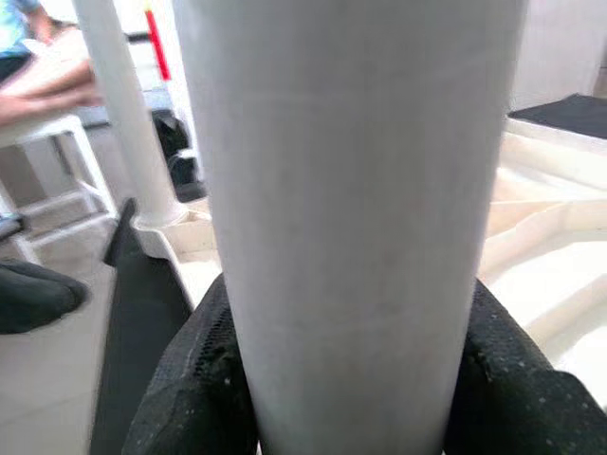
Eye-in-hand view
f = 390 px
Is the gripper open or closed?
The gripper looks partly open, with its dark fingers spread apart.
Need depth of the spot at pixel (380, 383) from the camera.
about 5.2 cm
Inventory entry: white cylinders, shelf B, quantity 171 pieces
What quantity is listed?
171 pieces
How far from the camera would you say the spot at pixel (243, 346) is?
about 5.7 cm
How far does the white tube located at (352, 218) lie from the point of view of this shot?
about 5.1 cm
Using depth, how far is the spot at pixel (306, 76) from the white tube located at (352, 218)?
about 1.9 cm
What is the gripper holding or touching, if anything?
Apparently a pale grey-white cylinder
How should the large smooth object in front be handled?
Grip its sides gently and evenly
